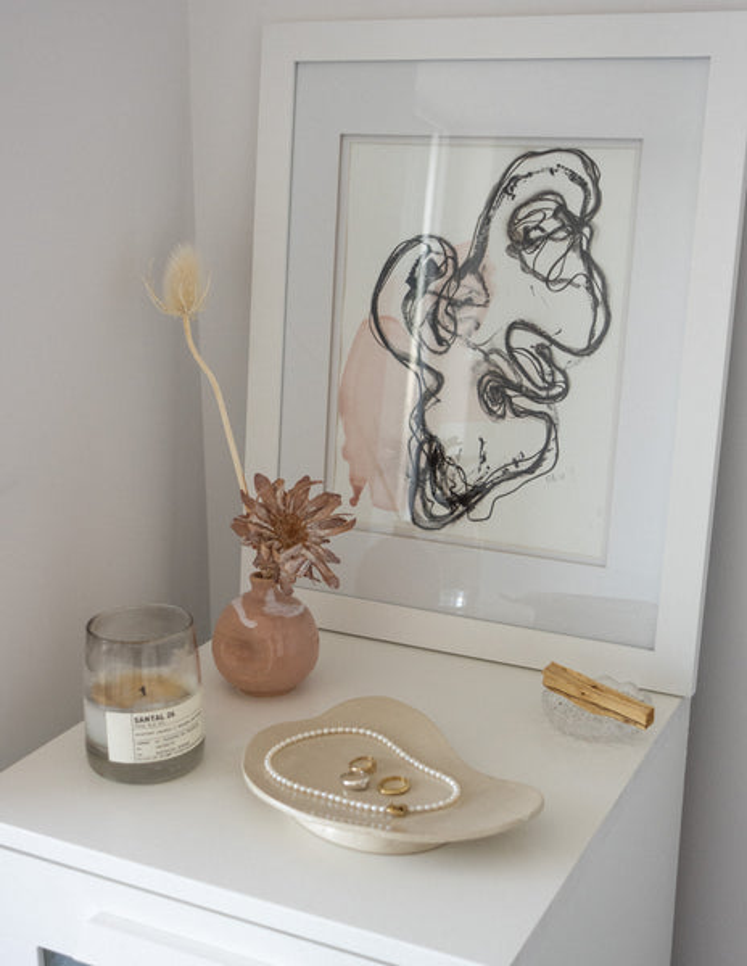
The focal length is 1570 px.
Of the palo santo stick and the spot at pixel x=208, y=58, the one farther from the camera is the spot at pixel x=208, y=58.
The camera is separated from the glass candle jar by 3.7 feet.
In this image, the depth of the pink ceramic vase is roughly 4.1 feet.
The pearl necklace has a depth from the camera of 3.5 feet.
The spot at pixel x=573, y=784 appears at a camera distance of 3.7 feet.
The distance between the camera and the spot at pixel x=371, y=47 comes out to 4.3 feet.
Judging by eye, the spot at pixel x=433, y=398 is 4.4 feet from the camera.
